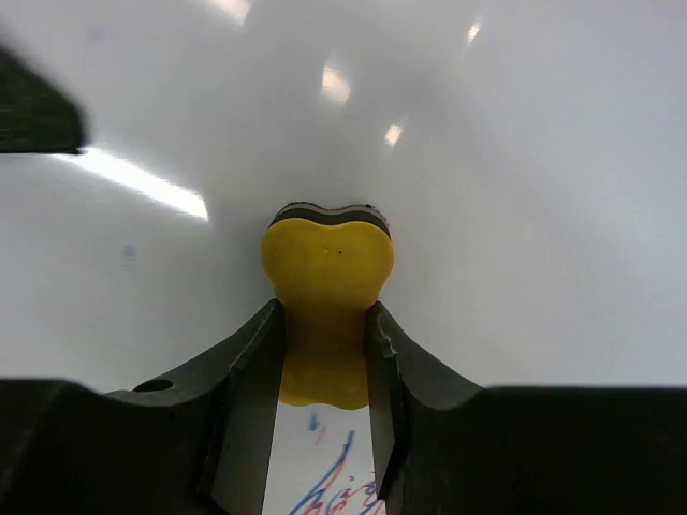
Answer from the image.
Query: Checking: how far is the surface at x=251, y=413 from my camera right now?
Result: About 91 mm.
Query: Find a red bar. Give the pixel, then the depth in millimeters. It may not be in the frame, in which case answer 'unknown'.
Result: unknown
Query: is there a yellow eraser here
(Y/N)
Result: Y.
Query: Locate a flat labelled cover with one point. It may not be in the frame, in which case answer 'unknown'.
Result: unknown
